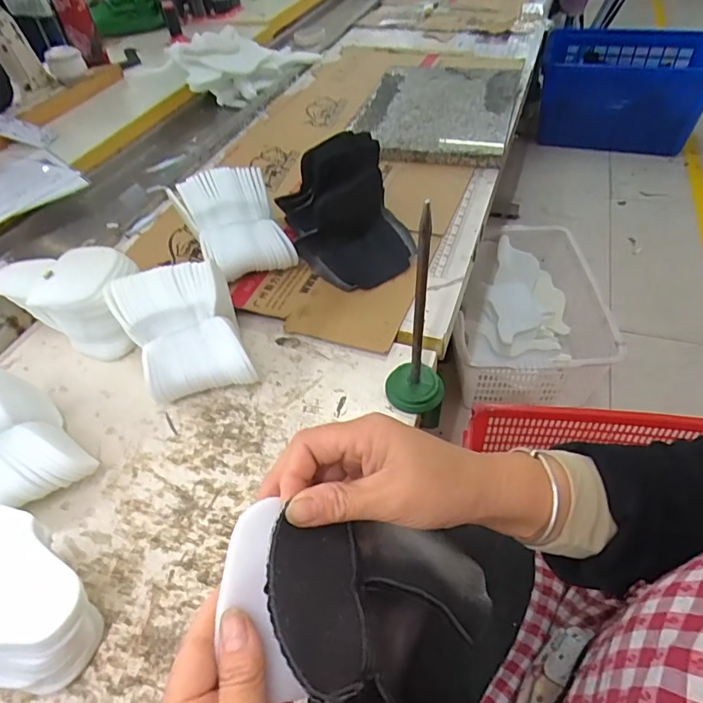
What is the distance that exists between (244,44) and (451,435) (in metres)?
1.146

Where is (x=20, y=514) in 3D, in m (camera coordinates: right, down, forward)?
(-0.267, 0.131, 0.388)

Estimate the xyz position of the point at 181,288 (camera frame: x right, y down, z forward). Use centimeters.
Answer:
(-18.6, -7.0, 52.8)

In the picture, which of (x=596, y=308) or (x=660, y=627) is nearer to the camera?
(x=660, y=627)

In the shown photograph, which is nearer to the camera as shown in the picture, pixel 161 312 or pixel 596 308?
pixel 161 312

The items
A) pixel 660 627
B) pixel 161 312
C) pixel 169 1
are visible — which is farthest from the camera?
pixel 169 1

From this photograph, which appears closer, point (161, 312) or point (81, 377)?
point (161, 312)

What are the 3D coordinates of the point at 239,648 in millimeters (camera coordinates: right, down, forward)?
(-56, 148, 239)

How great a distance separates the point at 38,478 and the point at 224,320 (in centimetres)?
22.9

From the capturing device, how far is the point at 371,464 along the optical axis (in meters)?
0.286

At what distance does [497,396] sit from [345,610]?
1107 mm

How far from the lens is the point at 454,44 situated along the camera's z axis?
1.245m

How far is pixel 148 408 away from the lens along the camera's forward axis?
54.7 centimetres

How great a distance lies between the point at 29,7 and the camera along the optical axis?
3.889ft

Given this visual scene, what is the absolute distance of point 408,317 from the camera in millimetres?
604

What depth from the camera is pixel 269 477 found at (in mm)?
296

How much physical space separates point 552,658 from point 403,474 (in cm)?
23.3

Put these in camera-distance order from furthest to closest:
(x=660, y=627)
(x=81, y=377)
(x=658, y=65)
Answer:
(x=658, y=65), (x=81, y=377), (x=660, y=627)

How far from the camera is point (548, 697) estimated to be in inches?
13.70

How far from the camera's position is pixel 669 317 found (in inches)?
62.46

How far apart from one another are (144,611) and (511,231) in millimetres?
1474

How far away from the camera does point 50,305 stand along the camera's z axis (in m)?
0.531

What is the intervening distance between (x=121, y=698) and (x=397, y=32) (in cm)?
164.1
